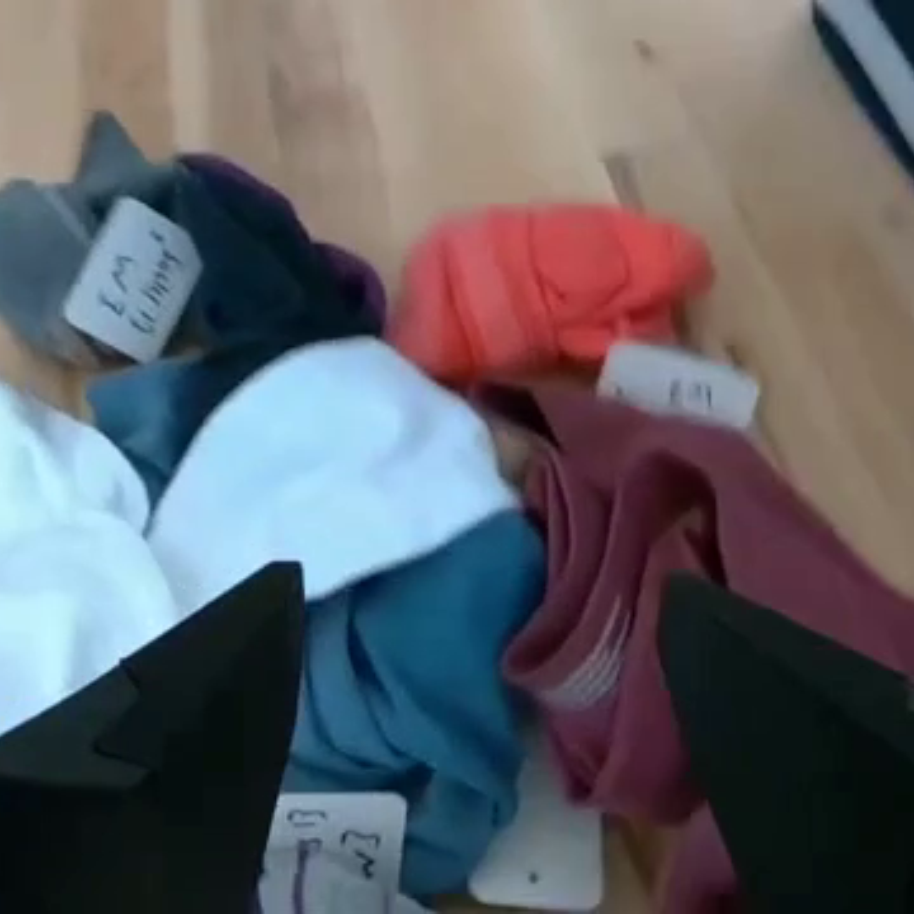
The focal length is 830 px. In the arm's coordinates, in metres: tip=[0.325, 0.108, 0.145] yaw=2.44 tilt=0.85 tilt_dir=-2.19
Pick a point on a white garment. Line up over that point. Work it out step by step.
White garment: pixel (26, 625)
Spot straight below the gripper: (493, 741)
Offset right in the image: about -0.125 m
Offset up in the image: about 0.030 m
Image right, in the arm's axes = (cos(yaw), sin(yaw)) = (cos(2.44), sin(2.44)) = (-0.764, 0.645)
Image up, in the arm's axes = (-sin(yaw), cos(yaw)) = (-0.645, -0.764)
Move = offset right * image right + offset up * image up = -0.125 * (-0.764, 0.645) + 0.030 * (-0.645, -0.764) = (0.076, -0.104) m
Goal = tip + move = (0.325, 0.108) + (0.076, -0.104) = (0.401, 0.004) m
Length of the move = sqrt(0.076^2 + (-0.104)^2) = 0.129 m
Already lined up (within 0.02 m)? 0.129 >= 0.02, so no
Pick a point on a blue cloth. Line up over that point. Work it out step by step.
Blue cloth: pixel (410, 719)
Spot straight below the gripper: (493, 741)
Offset right in the image: about -0.020 m
Offset up in the image: about 0.004 m
Image right, in the arm's axes = (cos(yaw), sin(yaw)) = (cos(2.44), sin(2.44)) = (-0.764, 0.645)
Image up, in the arm's axes = (-sin(yaw), cos(yaw)) = (-0.645, -0.764)
Move = offset right * image right + offset up * image up = -0.020 * (-0.764, 0.645) + 0.004 * (-0.645, -0.764) = (0.013, -0.016) m
Goal = tip + move = (0.325, 0.108) + (0.013, -0.016) = (0.338, 0.092) m
Length of the move = sqrt(0.013^2 + (-0.016)^2) = 0.021 m
Already lined up (within 0.02 m)? 0.021 >= 0.02, so no
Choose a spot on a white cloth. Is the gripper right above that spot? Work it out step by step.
White cloth: pixel (336, 473)
Spot straight below the gripper: (493, 741)
Offset right in the image: about -0.039 m
Offset up in the image: about 0.066 m
Image right, in the arm's axes = (cos(yaw), sin(yaw)) = (cos(2.44), sin(2.44)) = (-0.764, 0.645)
Image up, in the arm's axes = (-sin(yaw), cos(yaw)) = (-0.645, -0.764)
Move = offset right * image right + offset up * image up = -0.039 * (-0.764, 0.645) + 0.066 * (-0.645, -0.764) = (-0.013, -0.076) m
Goal = tip + move = (0.325, 0.108) + (-0.013, -0.076) = (0.312, 0.032) m
Length of the move = sqrt((-0.013)^2 + (-0.076)^2) = 0.077 m
Lined up (within 0.02 m)? 0.077 >= 0.02, so no
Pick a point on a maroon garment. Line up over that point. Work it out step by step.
Maroon garment: pixel (656, 496)
Spot straight below the gripper: (493, 741)
Offset right in the image: about 0.045 m
Offset up in the image: about 0.059 m
Image right, in the arm's axes = (cos(yaw), sin(yaw)) = (cos(2.44), sin(2.44)) = (-0.764, 0.645)
Image up, in the arm's axes = (-sin(yaw), cos(yaw)) = (-0.645, -0.764)
Move = offset right * image right + offset up * image up = 0.045 * (-0.764, 0.645) + 0.059 * (-0.645, -0.764) = (-0.072, -0.016) m
Goal = tip + move = (0.325, 0.108) + (-0.072, -0.016) = (0.253, 0.092) m
Length of the move = sqrt((-0.072)^2 + (-0.016)^2) = 0.074 m
Already lined up (within 0.02 m)? 0.074 >= 0.02, so no
